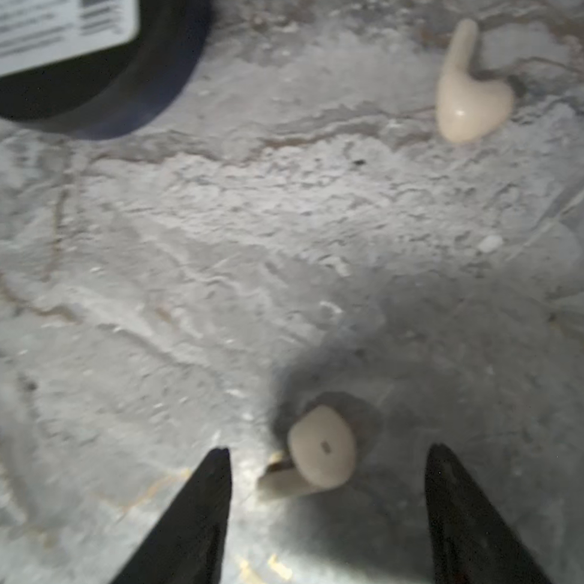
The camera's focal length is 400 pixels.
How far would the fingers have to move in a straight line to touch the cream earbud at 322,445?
I estimate 7 mm.
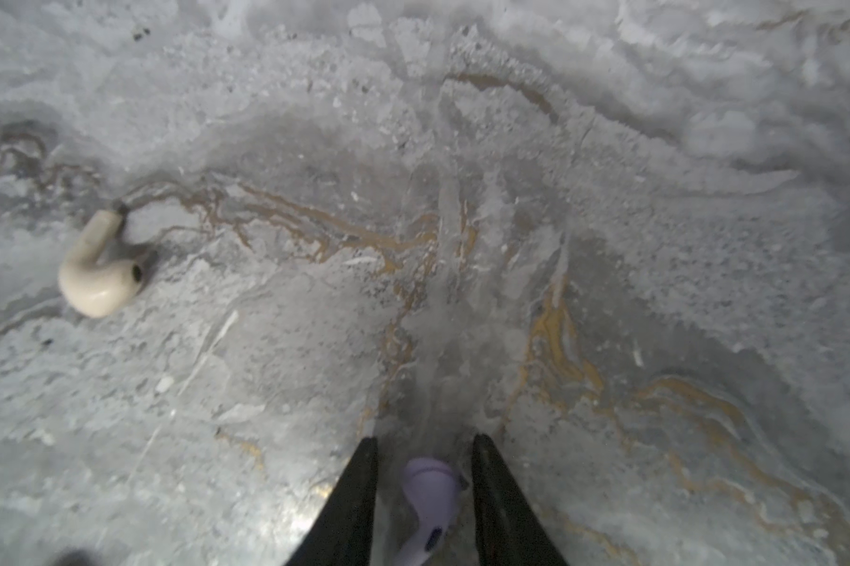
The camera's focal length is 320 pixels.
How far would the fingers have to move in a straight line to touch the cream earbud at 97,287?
I estimate 107 mm.
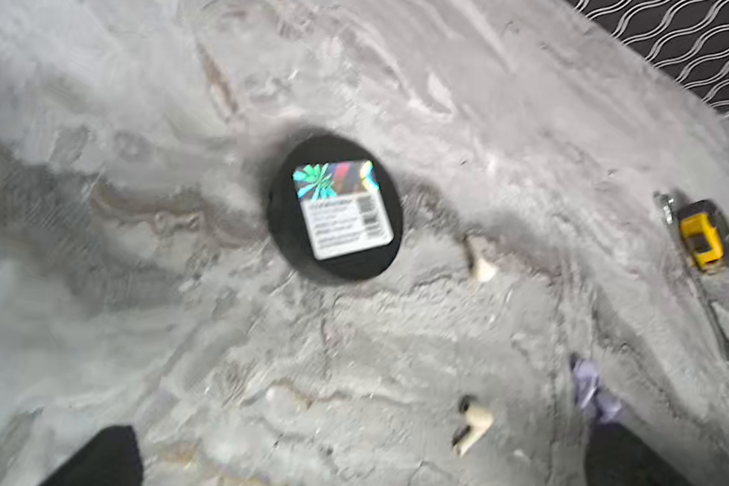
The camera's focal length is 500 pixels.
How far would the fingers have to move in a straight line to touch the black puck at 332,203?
I estimate 187 mm.
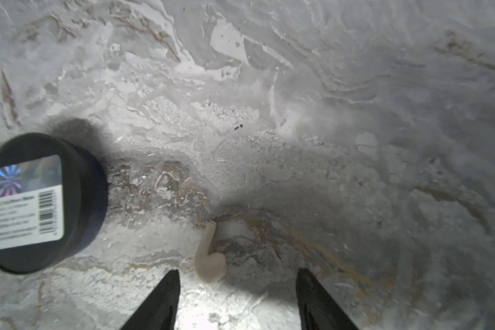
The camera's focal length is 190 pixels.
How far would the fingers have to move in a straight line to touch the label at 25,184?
I estimate 144 mm.
